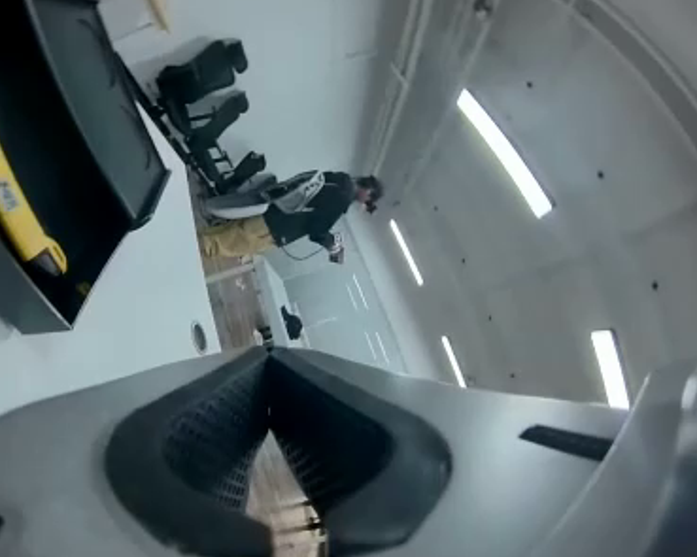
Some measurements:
Q: Depth of the point at (476, 289) from the viewer in meters? A rough figure will do. Answer in a sentence.
A: The depth is 4.6 meters.
Q: From where this photo was taken, how far away is the point at (497, 142) in meters? A rough figure will do. Tell me briefly.
A: About 2.0 meters.
Q: the depth at the point at (225, 170) in meters? A rough figure will do. Tell me briefly.
A: Looks like 3.3 meters.
Q: Depth reading at the point at (469, 114) in meters? A rough figure will do. Tell me briefly.
A: Depth: 2.1 meters.
Q: Need depth of the point at (503, 193) from the camera. Answer in meters. A rough figure will do. Tell me briefly.
A: Estimated at 3.2 meters.
Q: How far is the point at (471, 240) from me, looking through this camera in meters? A rough figure will do. Tell me briefly.
A: About 4.3 meters.
Q: If I'm looking through this camera, how far away is the point at (403, 125) in meters? A rough figure will do. Tell me briefly.
A: 3.9 meters, roughly.
Q: Distance, the point at (497, 142) to the point at (403, 125) in meters? A rough figure will do. Answer in a sentence.
A: It's about 2.2 meters.
